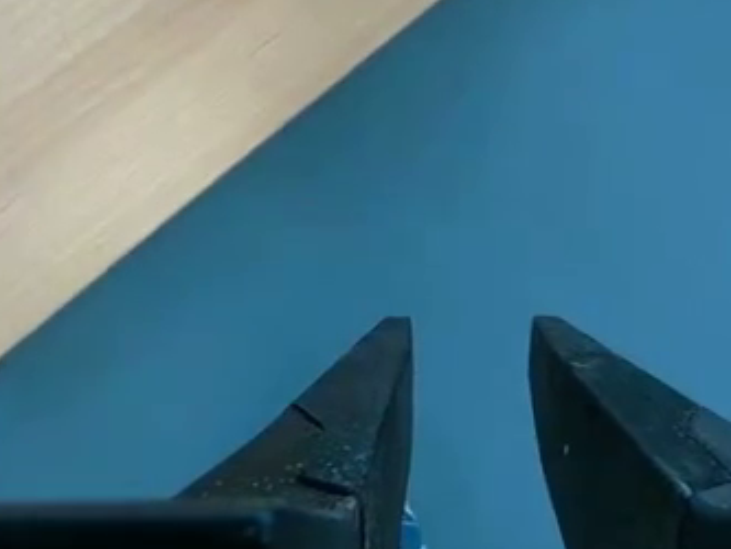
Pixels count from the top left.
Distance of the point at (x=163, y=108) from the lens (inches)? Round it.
11in or so.
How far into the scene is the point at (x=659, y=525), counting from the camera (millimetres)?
The camera is 66mm from the point at (x=659, y=525).
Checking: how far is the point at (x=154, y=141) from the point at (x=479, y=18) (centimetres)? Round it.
Around 15cm.
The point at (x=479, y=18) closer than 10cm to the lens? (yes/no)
no
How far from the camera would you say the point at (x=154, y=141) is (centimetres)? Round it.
About 27cm.
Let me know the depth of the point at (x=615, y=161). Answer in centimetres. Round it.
Roughly 33cm from the viewpoint.
